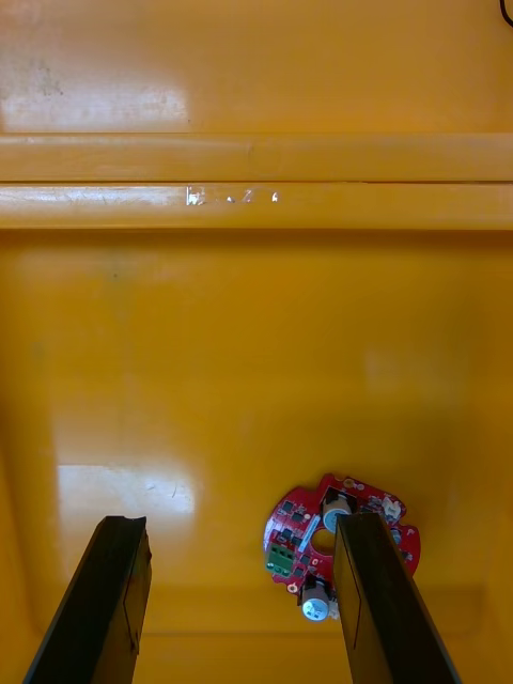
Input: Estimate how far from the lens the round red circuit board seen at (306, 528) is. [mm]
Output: about 249 millimetres
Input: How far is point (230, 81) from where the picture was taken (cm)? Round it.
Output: about 19 centimetres
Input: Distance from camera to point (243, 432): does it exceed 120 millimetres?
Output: yes
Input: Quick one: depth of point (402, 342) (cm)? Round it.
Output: about 22 centimetres
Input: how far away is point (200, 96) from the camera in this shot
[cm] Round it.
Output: about 19 centimetres
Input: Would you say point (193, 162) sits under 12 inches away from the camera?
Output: yes
